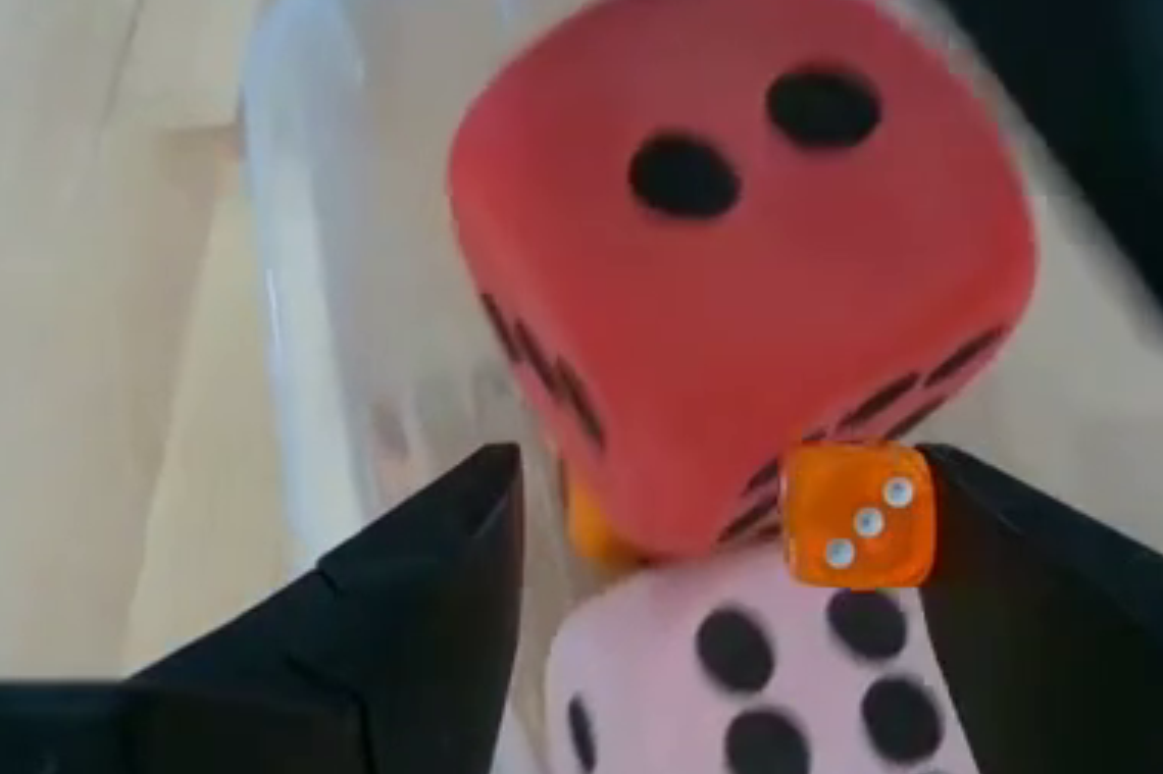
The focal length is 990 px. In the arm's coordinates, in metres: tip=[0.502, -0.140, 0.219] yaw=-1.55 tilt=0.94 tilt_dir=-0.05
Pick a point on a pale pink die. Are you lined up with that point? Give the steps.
Pale pink die: at (757, 711)
Where the gripper would land, going straight down: (620, 707)
Offset right in the picture ≈ 0.025 m
Offset up in the picture ≈ -0.003 m
Picture right, in the arm's axes = (cos(yaw), sin(yaw)) = (cos(-1.55), sin(-1.55)) = (0.021, -1.000)
Picture up, in the arm's axes = (-sin(yaw), cos(yaw)) = (1.000, 0.021)
Move = offset right × picture right + offset up × picture up = 0.025 × (0.021, -1.000) + (-0.003) × (1.000, 0.021) = (-0.002, -0.025) m
Goal = tip + move = (0.502, -0.140) + (-0.002, -0.025) = (0.500, -0.165) m
Distance to move = √((-0.002)² + (-0.025)²) = 0.025 m
Lined up (within 0.02 m)? 0.025 ≥ 0.02, so no
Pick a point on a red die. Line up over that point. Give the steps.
Red die: at (736, 243)
Where the gripper would land, going straight down: (620, 707)
Offset right in the picture ≈ 0.010 m
Offset up in the picture ≈ 0.047 m
Picture right, in the arm's axes = (cos(yaw), sin(yaw)) = (cos(-1.55), sin(-1.55)) = (0.021, -1.000)
Picture up, in the arm's axes = (-sin(yaw), cos(yaw)) = (1.000, 0.021)
Move = offset right × picture right + offset up × picture up = 0.010 × (0.021, -1.000) + 0.047 × (1.000, 0.021) = (0.047, -0.009) m
Goal = tip + move = (0.502, -0.140) + (0.047, -0.009) = (0.549, -0.149) m
Distance to move = √(0.047² + (-0.009)²) = 0.048 m
Lined up before the move (within 0.02 m)? 0.048 ≥ 0.02, so no
